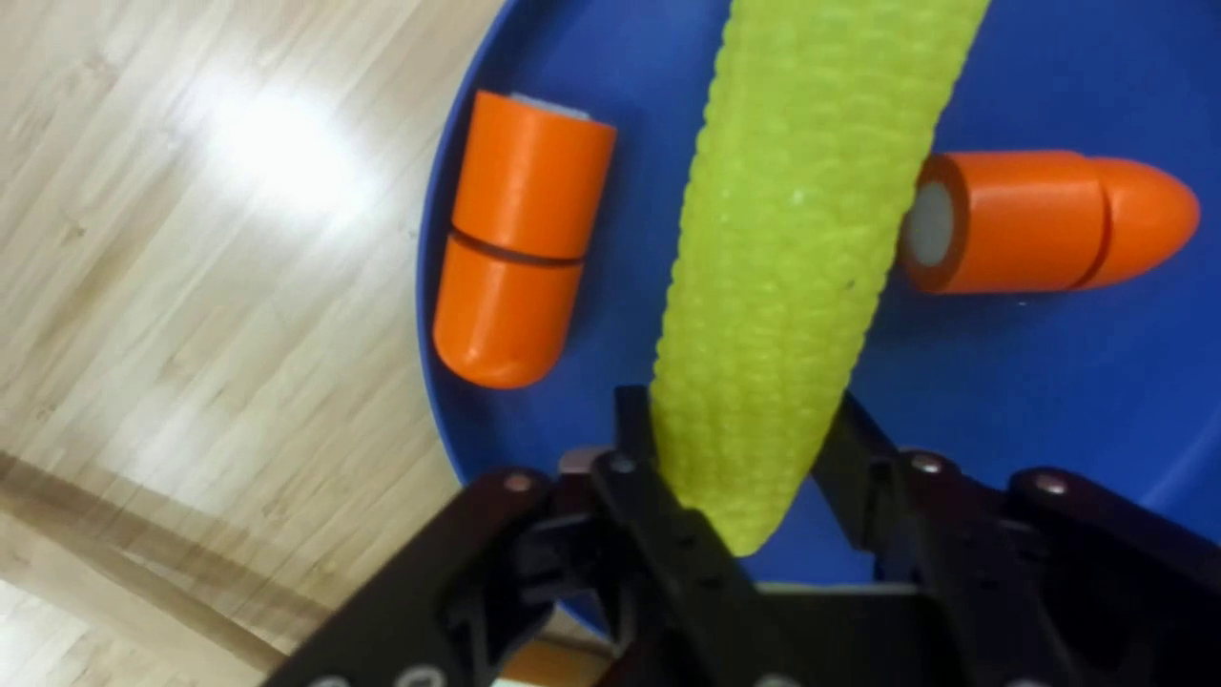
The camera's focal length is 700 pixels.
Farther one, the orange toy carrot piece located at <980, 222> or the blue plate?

the blue plate

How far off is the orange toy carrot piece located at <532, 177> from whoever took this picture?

0.151 meters

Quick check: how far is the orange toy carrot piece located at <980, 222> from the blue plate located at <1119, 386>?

0.099 meters

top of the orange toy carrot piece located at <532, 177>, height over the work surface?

0.031 meters

